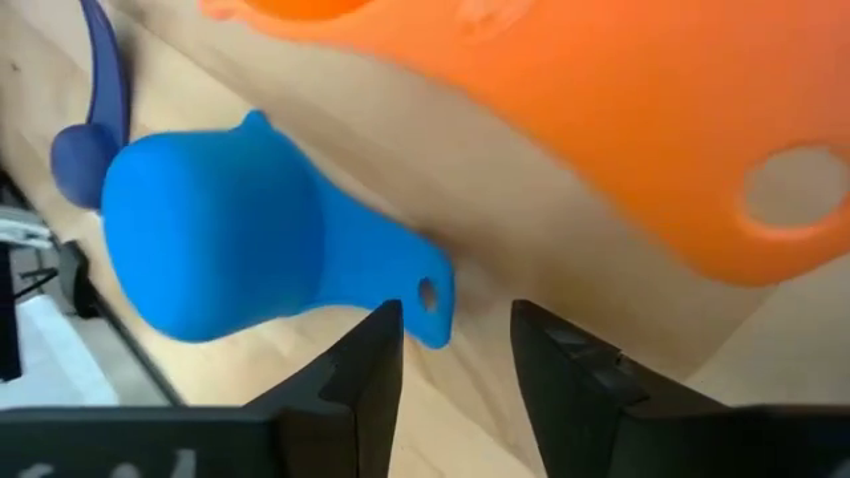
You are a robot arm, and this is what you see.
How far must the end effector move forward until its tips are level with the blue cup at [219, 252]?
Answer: 1.8 centimeters.
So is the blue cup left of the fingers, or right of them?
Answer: Left.
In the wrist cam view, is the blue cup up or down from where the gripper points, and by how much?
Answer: Up: 1.0 centimeters.
